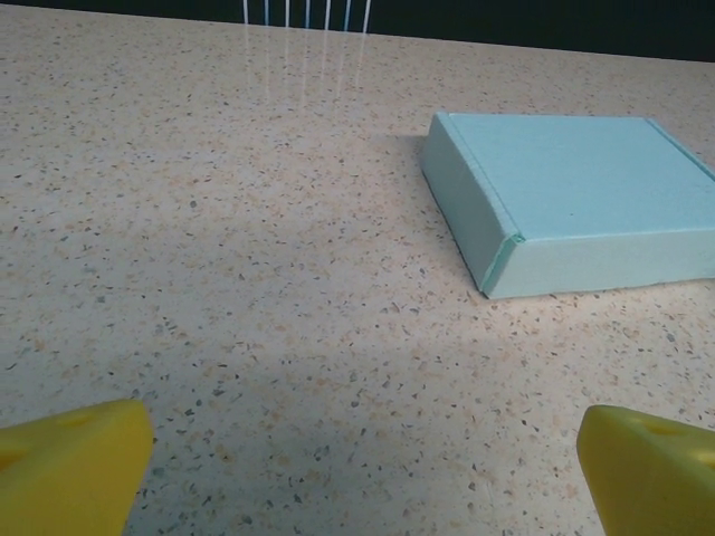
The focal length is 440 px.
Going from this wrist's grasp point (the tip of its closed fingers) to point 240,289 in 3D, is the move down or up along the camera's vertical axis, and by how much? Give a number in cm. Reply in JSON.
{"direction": "up", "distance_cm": 2.4}

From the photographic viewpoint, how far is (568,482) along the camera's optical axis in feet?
0.537

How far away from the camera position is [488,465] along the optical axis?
164mm

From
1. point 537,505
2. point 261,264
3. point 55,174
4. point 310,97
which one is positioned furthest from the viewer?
point 310,97

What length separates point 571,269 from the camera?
21.1 cm

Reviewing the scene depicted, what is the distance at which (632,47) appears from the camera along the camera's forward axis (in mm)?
473

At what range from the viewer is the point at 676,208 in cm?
22.0

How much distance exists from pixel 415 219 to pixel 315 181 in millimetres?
63

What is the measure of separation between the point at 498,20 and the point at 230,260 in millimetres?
383

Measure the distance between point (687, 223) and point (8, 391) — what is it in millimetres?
303

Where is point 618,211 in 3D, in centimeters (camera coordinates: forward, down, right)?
(21.1, -2.7, 12.7)

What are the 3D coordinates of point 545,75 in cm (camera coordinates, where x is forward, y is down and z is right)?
(41.2, -18.4, 18.0)

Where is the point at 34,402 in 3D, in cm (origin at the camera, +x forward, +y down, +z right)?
(15.6, 4.9, -11.7)

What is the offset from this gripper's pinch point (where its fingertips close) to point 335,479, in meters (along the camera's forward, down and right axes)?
(0.060, 0.041, -0.009)

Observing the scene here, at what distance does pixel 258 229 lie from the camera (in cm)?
22.7

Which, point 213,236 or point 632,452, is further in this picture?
point 213,236

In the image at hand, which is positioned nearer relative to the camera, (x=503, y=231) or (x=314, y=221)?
(x=503, y=231)

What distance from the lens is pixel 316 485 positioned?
0.151m

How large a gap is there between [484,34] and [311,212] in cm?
32.3

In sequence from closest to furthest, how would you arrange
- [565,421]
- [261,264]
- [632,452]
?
[632,452]
[565,421]
[261,264]

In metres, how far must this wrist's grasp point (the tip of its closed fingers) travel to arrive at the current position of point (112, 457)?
0.049

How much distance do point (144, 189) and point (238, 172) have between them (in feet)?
0.170

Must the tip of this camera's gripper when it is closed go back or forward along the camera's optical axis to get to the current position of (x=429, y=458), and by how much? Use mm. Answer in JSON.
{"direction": "forward", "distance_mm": 70}

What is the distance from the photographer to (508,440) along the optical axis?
0.562 ft

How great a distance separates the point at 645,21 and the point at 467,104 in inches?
10.63

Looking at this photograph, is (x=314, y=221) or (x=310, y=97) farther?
(x=310, y=97)

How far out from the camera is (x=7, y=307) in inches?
7.03
